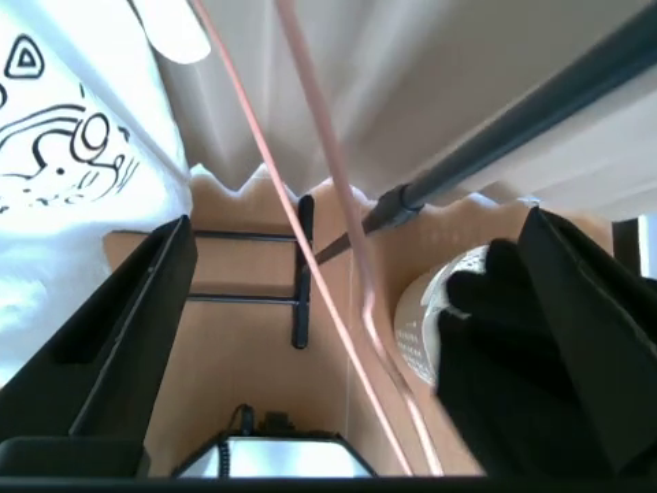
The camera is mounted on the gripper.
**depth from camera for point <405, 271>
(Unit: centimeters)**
roughly 130.1 centimeters

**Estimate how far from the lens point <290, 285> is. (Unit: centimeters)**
roughly 122.6 centimeters

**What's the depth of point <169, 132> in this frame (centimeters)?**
roughly 61.6 centimeters

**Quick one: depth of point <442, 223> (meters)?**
roughly 1.360 meters

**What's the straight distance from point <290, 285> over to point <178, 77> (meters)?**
roughly 0.737 meters

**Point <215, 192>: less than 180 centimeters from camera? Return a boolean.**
true

